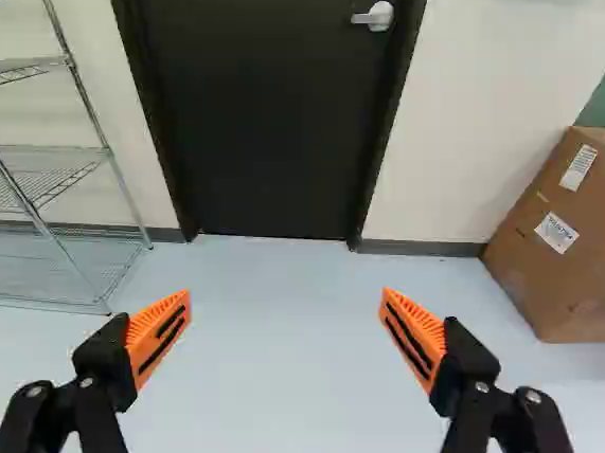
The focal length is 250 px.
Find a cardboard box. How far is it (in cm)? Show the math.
Pixel: (547, 254)
Opposite edges: (545, 164), (545, 340)
Apparent span = 340 - 164 = 176 px
Actual span ~ 70.8 cm
Distance = focal length * actual span / apparent span = 250 * 70.8 / 176 = 100.6 cm
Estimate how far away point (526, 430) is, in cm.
9.0
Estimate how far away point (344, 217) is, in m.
1.35
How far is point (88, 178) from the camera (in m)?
1.22
